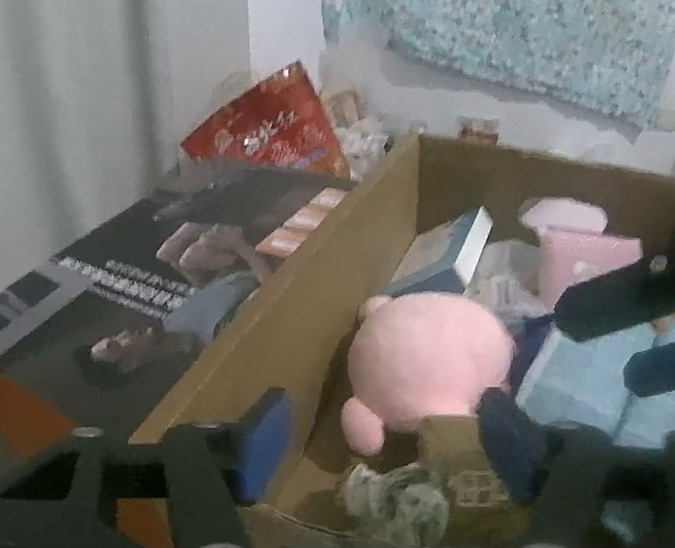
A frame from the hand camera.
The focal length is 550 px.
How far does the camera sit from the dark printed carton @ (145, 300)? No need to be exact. 56 cm.
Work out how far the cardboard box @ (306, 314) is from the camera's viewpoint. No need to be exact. 27 cm.
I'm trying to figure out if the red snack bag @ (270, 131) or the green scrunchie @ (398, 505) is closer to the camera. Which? The green scrunchie.
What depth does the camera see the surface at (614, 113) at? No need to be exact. 165 cm.
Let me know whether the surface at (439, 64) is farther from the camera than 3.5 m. No.
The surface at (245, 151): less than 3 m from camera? Yes.
